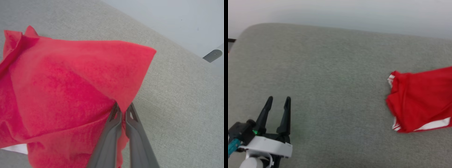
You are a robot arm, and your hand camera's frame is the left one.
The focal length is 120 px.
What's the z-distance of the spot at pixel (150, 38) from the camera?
Roughly 26.2 cm.
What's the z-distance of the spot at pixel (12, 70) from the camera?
Roughly 17.3 cm.
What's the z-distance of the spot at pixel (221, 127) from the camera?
Roughly 20.8 cm.
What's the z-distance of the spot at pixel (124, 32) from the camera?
Roughly 25.4 cm.
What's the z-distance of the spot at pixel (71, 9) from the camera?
Roughly 25.5 cm.
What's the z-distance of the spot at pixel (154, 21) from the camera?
Roughly 41.0 cm.
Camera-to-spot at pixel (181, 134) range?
Roughly 19.2 cm.
